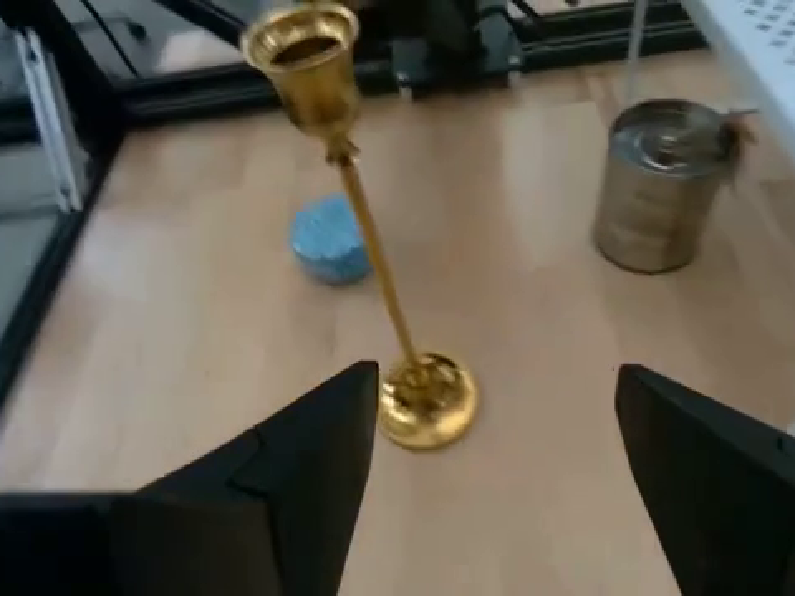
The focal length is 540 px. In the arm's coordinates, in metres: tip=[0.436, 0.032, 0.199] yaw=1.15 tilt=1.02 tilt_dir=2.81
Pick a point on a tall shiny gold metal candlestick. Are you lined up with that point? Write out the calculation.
Tall shiny gold metal candlestick: pixel (298, 42)
Spot straight below the gripper: (528, 579)
Gap right in the image ~ -0.048 m
Gap up in the image ~ 0.093 m
Image right, in the arm's axes = (cos(yaw), sin(yaw)) = (cos(1.15), sin(1.15)) = (0.408, 0.913)
Image up, in the arm's axes = (-sin(yaw), cos(yaw)) = (-0.913, 0.408)
Move = gap right * image right + gap up * image up = -0.048 * (0.408, 0.913) + 0.093 * (-0.913, 0.408) = (-0.104, -0.006) m
Target = tip + move = (0.436, 0.032) + (-0.104, -0.006) = (0.332, 0.026) m
Length of the move = sqrt((-0.104)**2 + (-0.006)**2) = 0.104 m
Lined up (within 0.02 m)? 0.104 >= 0.02, so no
